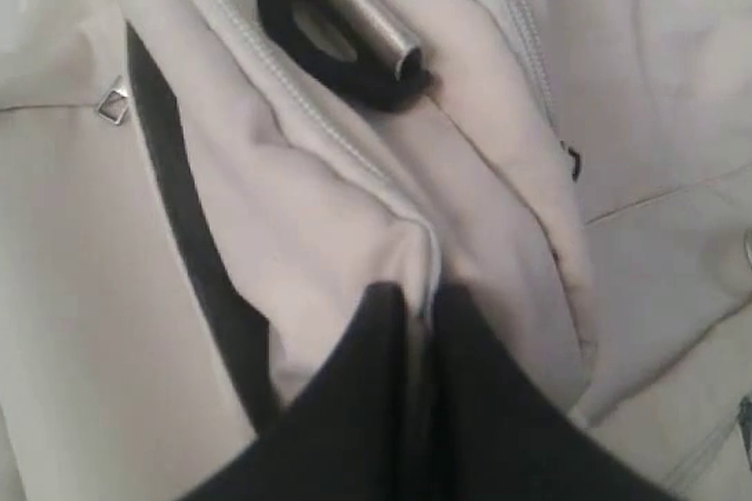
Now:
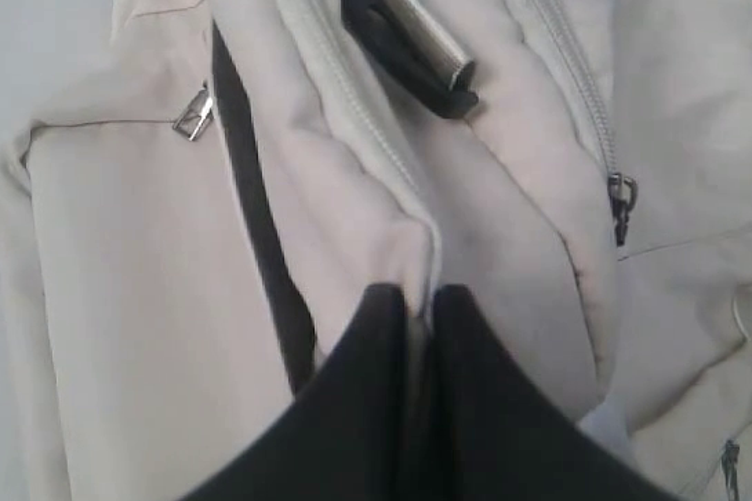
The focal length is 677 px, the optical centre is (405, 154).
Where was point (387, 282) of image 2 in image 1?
moved
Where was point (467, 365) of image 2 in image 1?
on the gripper
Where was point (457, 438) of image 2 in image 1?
on the gripper
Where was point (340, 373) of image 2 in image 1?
on the gripper
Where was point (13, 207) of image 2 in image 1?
out of view
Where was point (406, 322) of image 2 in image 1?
on the gripper
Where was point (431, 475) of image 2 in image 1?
on the gripper
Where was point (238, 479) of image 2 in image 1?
on the gripper
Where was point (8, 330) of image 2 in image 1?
out of view
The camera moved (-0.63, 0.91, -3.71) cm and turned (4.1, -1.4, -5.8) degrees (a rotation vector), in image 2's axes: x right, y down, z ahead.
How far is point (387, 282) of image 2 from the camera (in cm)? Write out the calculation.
In image 1: it moved, so can't triangulate
Estimated depth ≈ 12.0 cm
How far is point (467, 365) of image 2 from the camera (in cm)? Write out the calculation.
In image 1: it moves with the camera, so can't triangulate
Estimated depth ≈ 8.8 cm
